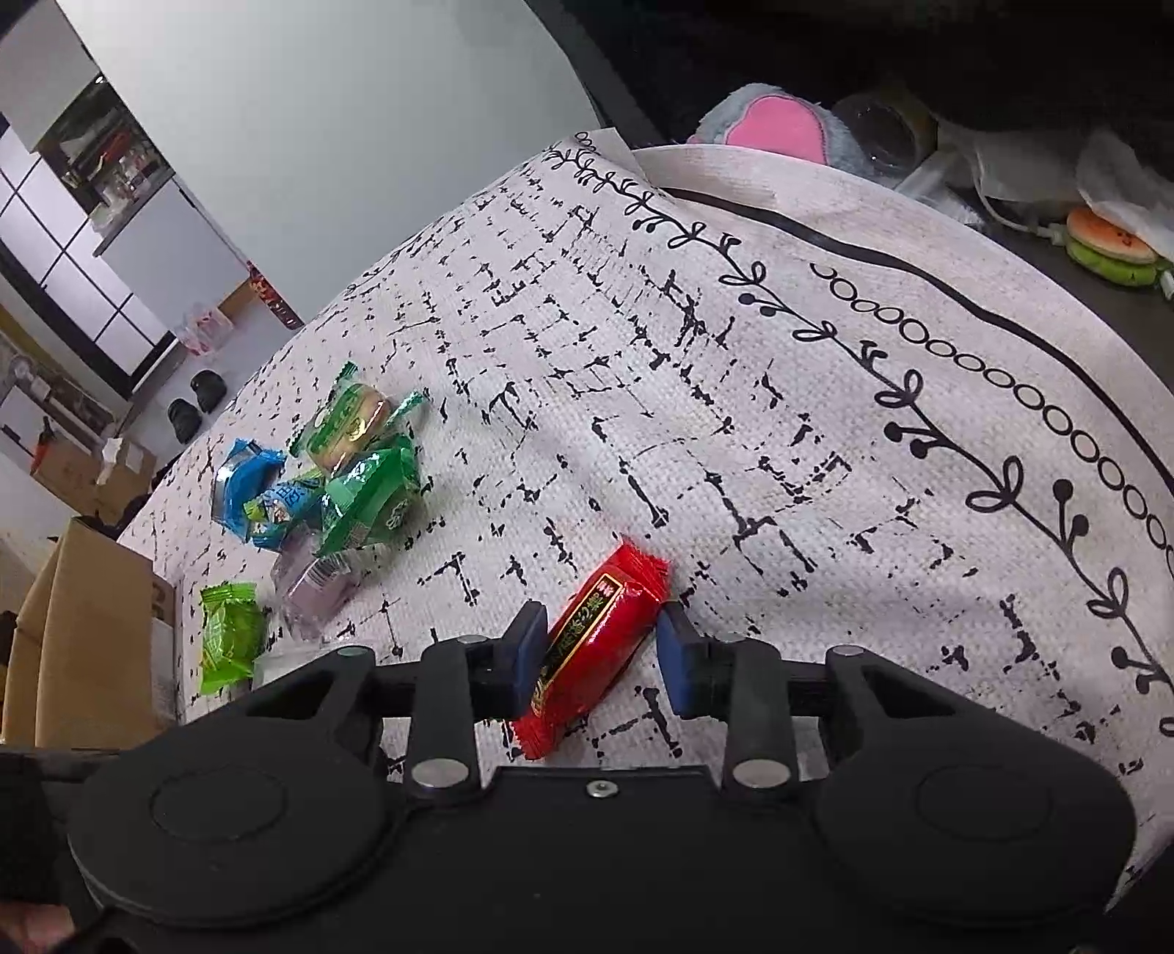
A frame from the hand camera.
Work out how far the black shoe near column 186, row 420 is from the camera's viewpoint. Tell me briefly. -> Roughly 1475 millimeters.
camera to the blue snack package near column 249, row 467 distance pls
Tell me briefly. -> Close to 281 millimeters.
